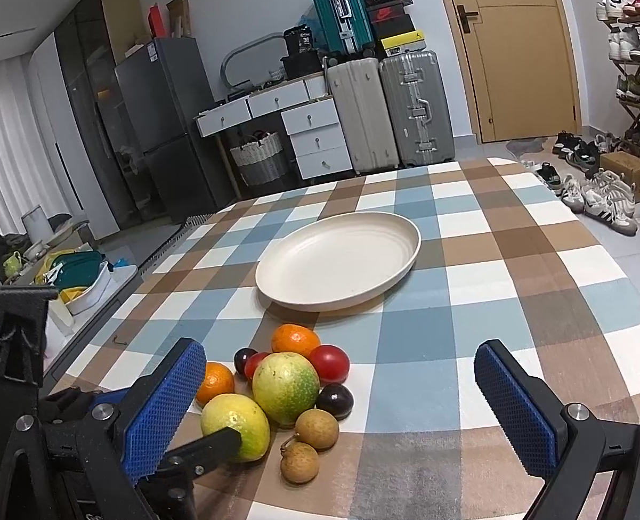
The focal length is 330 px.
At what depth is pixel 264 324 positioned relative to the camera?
0.355 meters

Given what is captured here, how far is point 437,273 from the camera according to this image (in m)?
0.343

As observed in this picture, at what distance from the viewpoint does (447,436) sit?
0.186 m

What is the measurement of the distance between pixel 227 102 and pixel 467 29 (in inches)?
72.33

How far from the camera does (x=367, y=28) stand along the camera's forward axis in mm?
1696

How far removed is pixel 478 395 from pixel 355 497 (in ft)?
0.373

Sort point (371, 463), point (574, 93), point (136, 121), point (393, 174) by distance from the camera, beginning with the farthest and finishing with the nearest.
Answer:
point (136, 121)
point (574, 93)
point (393, 174)
point (371, 463)

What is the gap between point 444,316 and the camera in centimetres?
28.5

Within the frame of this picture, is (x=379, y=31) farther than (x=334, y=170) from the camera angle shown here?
No

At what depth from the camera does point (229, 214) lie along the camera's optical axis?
754 millimetres

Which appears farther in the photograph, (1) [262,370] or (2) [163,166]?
(2) [163,166]

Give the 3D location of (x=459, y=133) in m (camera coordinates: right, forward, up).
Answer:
(1.072, 2.237, 0.976)

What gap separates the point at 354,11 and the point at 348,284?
6.704 ft

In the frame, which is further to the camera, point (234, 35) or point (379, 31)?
point (234, 35)

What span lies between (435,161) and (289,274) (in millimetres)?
1901

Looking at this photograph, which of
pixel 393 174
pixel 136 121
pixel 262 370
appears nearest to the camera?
pixel 262 370

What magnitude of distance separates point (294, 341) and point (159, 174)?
2.643m

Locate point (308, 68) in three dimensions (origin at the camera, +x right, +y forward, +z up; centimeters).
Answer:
(-9.0, 190.1, 126.3)

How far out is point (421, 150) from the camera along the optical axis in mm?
1998

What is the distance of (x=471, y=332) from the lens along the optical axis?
25.8 cm

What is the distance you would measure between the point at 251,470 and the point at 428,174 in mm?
593

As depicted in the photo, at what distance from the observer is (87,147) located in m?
2.605

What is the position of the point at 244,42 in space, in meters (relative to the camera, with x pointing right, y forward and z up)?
(-0.593, 2.009, 1.616)
